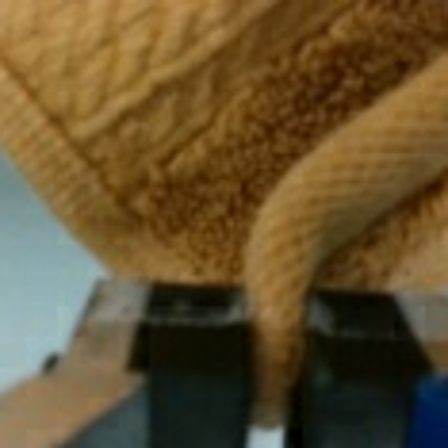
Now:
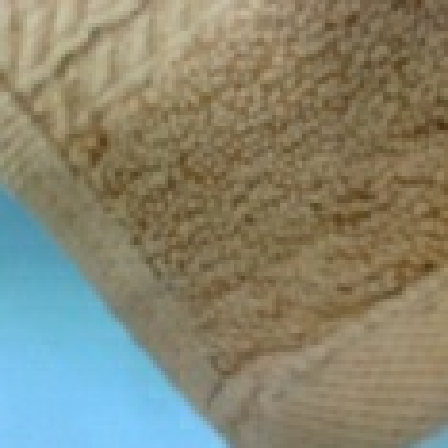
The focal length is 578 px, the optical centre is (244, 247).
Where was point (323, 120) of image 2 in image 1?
moved
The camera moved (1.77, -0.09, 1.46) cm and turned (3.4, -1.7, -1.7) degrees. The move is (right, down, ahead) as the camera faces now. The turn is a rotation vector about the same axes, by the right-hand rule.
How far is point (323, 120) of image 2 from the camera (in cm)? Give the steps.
Same point in image 1: it moved, so can't triangulate
Estimated depth ~ 7.2 cm
